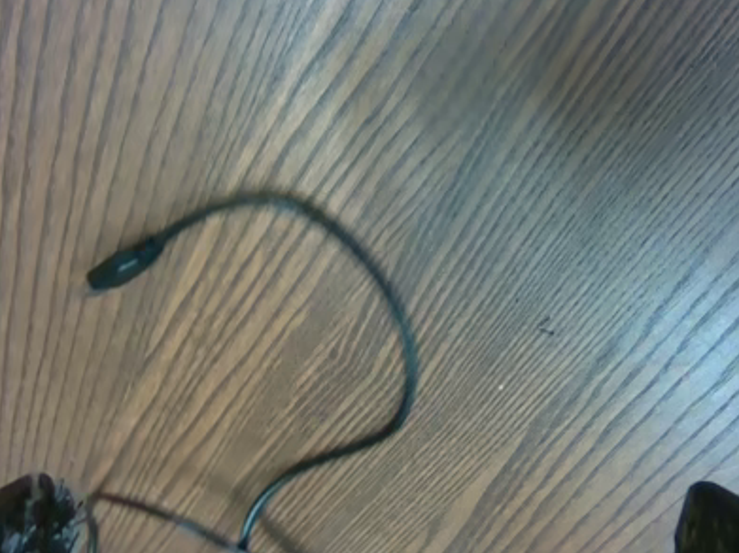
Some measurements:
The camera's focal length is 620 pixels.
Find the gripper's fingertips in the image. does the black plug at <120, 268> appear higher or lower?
Higher.
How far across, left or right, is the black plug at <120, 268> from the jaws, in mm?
Left: 118 millimeters.
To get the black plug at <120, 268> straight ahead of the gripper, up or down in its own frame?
Down.
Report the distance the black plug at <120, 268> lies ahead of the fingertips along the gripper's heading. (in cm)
About 17.9 centimeters.
